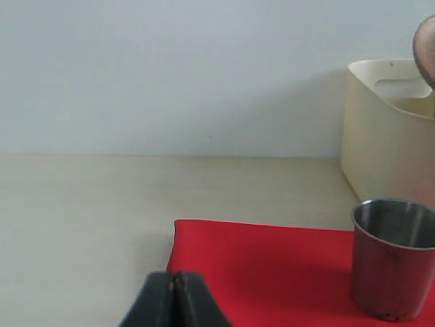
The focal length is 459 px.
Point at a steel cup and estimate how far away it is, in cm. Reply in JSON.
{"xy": [399, 258], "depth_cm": 33.6}
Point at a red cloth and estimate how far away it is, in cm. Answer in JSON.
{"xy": [296, 306], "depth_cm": 38.0}
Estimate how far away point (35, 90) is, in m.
0.645
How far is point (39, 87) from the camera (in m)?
0.643
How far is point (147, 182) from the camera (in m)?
0.607
